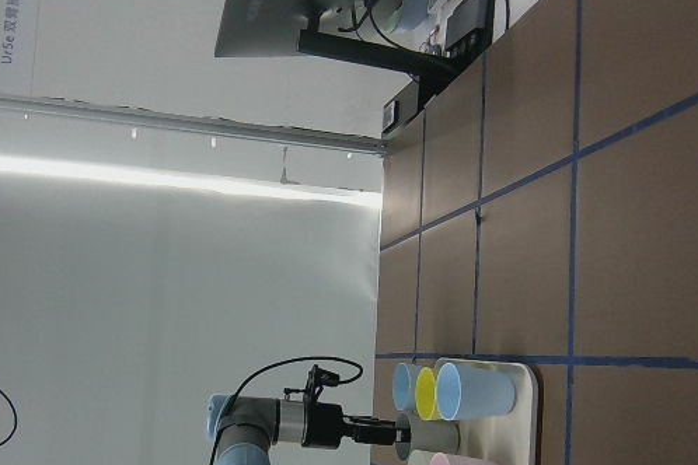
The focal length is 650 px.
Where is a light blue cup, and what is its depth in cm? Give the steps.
Position in the image: (470, 391)
Endpoints: (436, 391), (515, 391)
Span in pixels = 515 − 436 = 79 px
Physical span ≈ 10.1 cm
Distance = focal length × physical span / span in pixels = 650 × 10.1 / 79 = 83.1 cm
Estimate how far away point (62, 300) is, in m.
2.49
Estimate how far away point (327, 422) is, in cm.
100.7
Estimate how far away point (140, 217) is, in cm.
254.7
